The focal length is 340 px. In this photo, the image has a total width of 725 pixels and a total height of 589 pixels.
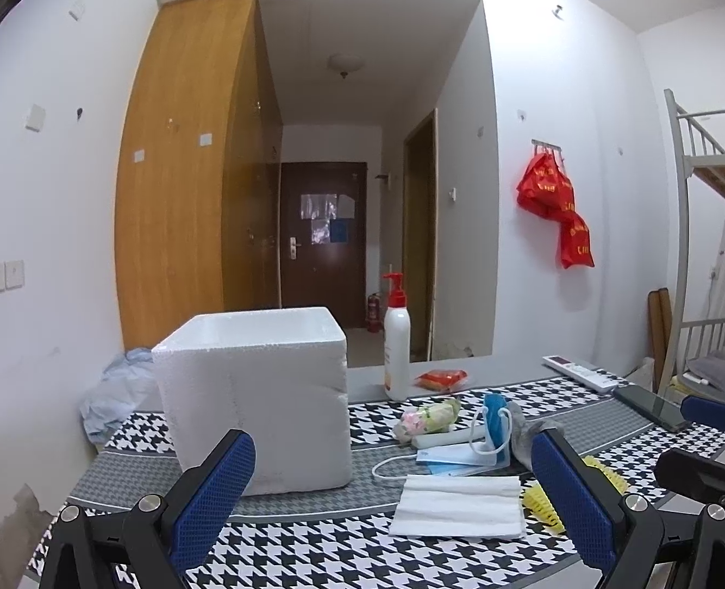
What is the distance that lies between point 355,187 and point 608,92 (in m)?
2.970

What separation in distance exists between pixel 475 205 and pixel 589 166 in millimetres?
753

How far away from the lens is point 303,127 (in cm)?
373.8

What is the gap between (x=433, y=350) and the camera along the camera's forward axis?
2328mm

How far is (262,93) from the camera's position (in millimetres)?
2093

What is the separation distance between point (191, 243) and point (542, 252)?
168.2 centimetres

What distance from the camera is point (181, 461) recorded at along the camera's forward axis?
262 millimetres

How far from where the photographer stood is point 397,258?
3.254 meters

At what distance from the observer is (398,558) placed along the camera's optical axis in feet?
0.678

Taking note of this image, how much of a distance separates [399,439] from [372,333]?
11.268ft

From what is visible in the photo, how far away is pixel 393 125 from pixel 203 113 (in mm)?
2515

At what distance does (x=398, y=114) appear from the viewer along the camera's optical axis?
123.56 inches

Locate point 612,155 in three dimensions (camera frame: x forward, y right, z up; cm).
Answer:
(151.6, 149.7, 92.5)

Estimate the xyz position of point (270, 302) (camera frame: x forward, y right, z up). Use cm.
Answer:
(313.7, -88.0, -6.9)

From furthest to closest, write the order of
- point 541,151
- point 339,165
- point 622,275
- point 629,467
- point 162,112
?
1. point 339,165
2. point 622,275
3. point 541,151
4. point 162,112
5. point 629,467

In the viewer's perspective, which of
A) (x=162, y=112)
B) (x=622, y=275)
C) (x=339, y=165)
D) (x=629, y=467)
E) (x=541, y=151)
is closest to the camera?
(x=629, y=467)

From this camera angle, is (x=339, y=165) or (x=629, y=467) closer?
(x=629, y=467)

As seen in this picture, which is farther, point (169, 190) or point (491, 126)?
point (491, 126)

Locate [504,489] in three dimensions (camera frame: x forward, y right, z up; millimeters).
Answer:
(259, 134, -184)

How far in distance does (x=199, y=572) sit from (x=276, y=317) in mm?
312

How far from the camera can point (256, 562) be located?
19.8cm

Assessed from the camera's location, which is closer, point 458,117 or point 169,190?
point 169,190

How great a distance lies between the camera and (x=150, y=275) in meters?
1.350
